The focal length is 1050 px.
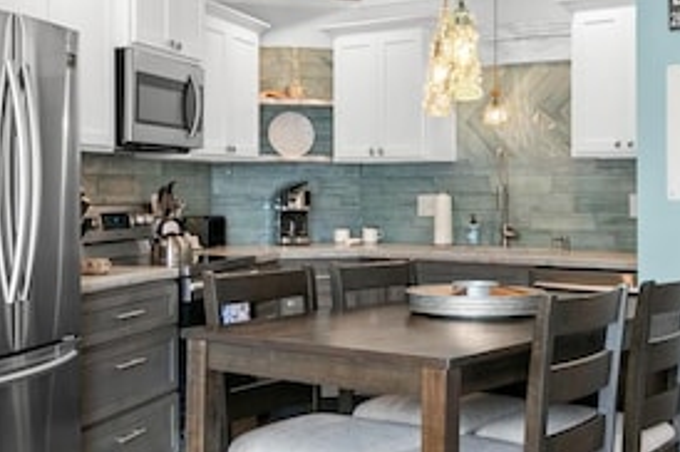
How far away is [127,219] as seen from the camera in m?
5.26

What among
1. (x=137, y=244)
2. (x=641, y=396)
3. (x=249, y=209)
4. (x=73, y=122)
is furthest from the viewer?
(x=249, y=209)

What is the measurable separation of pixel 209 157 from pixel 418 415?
3113mm

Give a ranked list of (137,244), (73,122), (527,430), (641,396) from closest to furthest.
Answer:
1. (527,430)
2. (641,396)
3. (73,122)
4. (137,244)

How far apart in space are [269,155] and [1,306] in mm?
3245

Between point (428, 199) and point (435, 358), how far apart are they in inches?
163

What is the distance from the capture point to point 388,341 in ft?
7.88

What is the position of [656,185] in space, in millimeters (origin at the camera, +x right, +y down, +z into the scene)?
(1291, -167, 4185)

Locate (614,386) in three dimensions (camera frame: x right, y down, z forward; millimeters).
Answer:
(641, 373, 2417)

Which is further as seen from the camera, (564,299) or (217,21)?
(217,21)

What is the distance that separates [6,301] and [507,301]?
1494mm

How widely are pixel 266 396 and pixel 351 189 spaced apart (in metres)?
3.71

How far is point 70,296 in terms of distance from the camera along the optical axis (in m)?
3.49

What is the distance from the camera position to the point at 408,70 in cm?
605

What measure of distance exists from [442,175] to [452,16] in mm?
3354

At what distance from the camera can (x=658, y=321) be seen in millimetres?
2643

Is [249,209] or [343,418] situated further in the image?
[249,209]

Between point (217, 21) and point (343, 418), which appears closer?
point (343, 418)

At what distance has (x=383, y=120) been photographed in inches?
242

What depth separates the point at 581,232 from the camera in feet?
19.0

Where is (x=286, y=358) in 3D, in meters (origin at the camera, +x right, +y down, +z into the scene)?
(-0.12, 0.30, 2.44)

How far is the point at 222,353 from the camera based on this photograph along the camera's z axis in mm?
2523

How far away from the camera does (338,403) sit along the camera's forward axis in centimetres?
320
